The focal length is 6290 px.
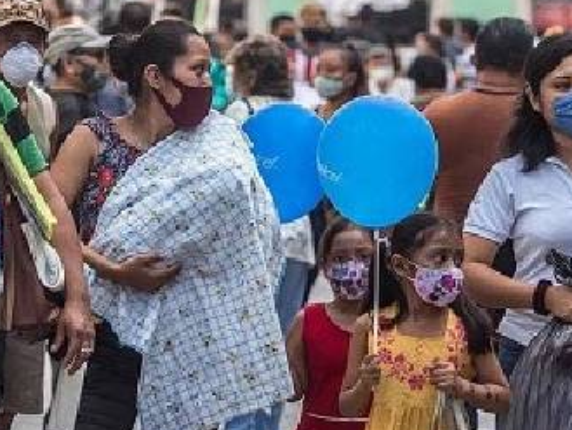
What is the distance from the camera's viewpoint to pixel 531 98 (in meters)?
16.9

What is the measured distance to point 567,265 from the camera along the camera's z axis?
16515 millimetres

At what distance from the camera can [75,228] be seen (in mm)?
16073

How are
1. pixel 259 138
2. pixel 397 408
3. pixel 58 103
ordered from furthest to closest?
pixel 58 103 > pixel 259 138 > pixel 397 408

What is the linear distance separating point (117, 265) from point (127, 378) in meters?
0.39

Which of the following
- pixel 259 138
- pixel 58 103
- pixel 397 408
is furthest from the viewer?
pixel 58 103

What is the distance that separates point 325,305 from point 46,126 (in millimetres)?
3863

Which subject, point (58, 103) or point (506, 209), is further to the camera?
point (58, 103)

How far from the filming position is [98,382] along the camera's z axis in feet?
54.3

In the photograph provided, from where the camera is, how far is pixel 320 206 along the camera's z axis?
28.3 metres

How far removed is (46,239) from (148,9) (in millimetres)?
14566

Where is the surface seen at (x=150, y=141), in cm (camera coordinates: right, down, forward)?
(-36, -20, 1684)

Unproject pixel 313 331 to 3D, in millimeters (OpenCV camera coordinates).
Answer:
(78, 328, 17697)

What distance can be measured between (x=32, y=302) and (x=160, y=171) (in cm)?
89

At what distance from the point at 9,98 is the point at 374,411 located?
134 cm

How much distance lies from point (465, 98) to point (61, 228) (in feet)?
23.0

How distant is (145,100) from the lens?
16.7m

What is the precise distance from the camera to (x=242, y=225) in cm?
1646

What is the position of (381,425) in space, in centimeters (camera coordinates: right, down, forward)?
(25, 54, 1628)

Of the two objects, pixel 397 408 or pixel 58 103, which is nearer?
pixel 397 408

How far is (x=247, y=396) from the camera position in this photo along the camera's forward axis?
16392mm

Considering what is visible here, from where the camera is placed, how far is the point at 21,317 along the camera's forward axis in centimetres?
1564

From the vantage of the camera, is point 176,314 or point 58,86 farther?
point 58,86
